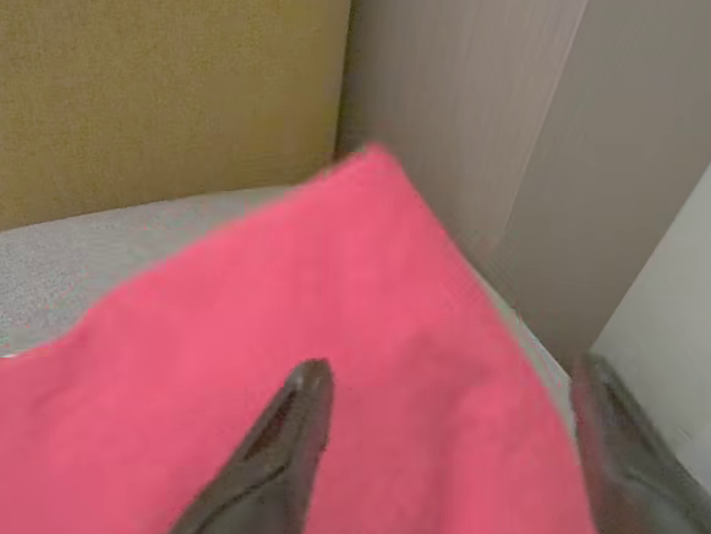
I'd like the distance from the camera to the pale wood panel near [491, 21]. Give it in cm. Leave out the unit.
34.7
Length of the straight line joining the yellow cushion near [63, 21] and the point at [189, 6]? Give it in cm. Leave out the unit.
6.6
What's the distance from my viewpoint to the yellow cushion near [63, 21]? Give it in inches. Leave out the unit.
13.8
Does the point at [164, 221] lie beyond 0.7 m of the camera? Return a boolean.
False
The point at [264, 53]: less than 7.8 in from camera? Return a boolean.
False
